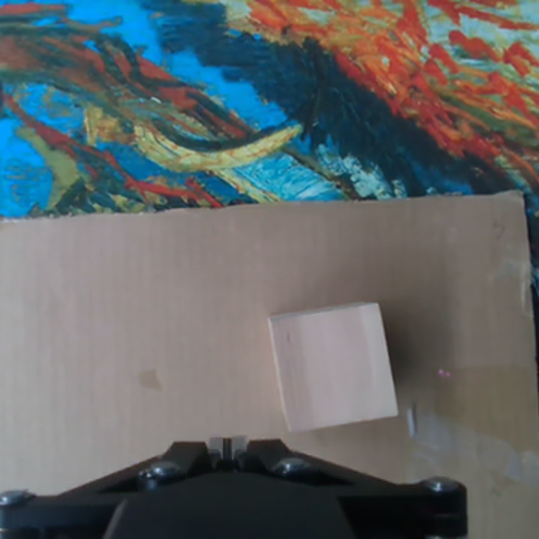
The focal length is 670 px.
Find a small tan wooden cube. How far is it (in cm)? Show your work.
Location: (333, 366)
Edges: (324, 309), (342, 423)
Apparent size = √((342 - 324)² + (423 - 309)²) = 115 px
True size ≈ 6.1 cm
Distance from the camera = focal length · true size / apparent size = 670 · 6.1 / 115 = 35.5 cm
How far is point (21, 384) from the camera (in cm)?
41.8
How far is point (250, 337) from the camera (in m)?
0.42
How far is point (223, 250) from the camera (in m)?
0.42
